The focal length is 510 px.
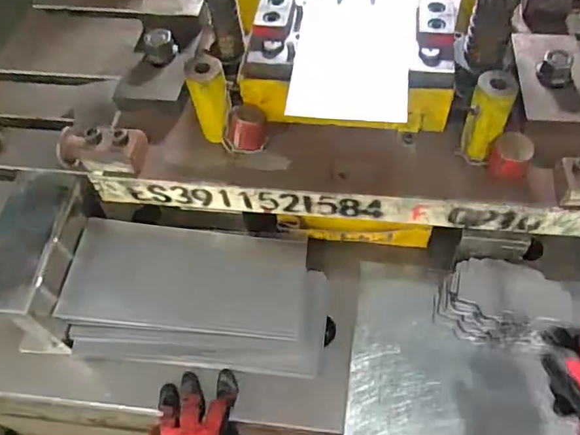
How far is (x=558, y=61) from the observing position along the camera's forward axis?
57.4cm

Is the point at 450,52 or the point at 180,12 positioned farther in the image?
the point at 180,12

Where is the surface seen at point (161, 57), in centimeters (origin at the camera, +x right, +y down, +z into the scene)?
(-16.5, -20.6, 66.3)

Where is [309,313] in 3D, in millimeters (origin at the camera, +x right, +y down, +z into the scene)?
(24, 114, 611)

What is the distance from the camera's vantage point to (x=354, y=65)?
1.775ft

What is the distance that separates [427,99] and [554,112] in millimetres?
160

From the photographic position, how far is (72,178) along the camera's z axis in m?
0.59

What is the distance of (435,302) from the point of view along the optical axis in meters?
0.61

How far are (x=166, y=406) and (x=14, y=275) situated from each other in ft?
0.67

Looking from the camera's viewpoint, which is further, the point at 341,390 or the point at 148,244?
the point at 148,244

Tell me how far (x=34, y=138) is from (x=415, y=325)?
2.105ft

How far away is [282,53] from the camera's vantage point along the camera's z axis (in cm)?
55.2

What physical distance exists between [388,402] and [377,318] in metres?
0.10

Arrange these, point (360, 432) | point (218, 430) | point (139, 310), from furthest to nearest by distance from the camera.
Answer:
point (139, 310) > point (360, 432) > point (218, 430)

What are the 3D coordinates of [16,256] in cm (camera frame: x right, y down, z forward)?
(-27.6, 3.9, 53.8)

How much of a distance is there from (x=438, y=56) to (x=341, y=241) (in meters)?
0.25

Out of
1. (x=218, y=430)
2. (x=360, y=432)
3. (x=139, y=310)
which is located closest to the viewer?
(x=218, y=430)

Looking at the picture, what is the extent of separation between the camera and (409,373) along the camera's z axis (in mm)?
569

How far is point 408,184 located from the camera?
1.869 feet

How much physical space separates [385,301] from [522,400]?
18.1cm

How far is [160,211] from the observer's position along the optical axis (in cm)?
70.7

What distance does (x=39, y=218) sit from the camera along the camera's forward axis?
22.21 inches
